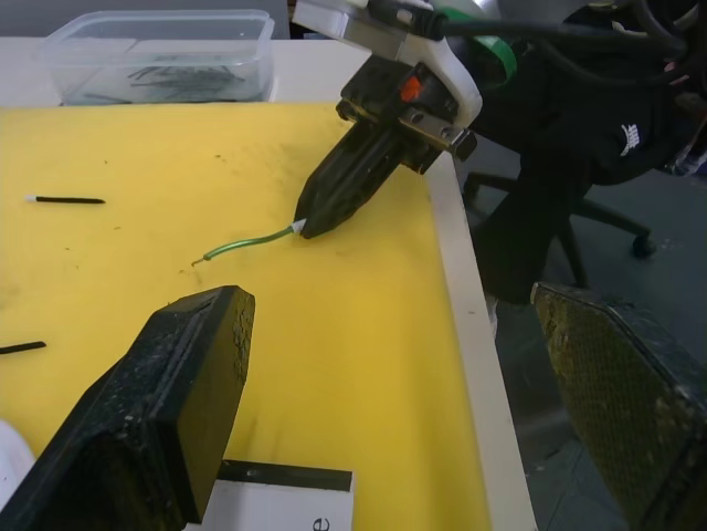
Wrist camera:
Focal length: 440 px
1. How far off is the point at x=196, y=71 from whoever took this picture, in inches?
15.5 inches
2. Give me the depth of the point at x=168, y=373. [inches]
2.4 inches
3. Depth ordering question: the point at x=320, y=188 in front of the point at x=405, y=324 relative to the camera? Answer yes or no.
No
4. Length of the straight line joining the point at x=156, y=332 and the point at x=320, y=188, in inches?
7.4 inches
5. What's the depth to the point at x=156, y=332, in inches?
2.7 inches
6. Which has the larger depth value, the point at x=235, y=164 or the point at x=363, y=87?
The point at x=235, y=164
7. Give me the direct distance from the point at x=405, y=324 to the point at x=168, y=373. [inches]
6.4 inches
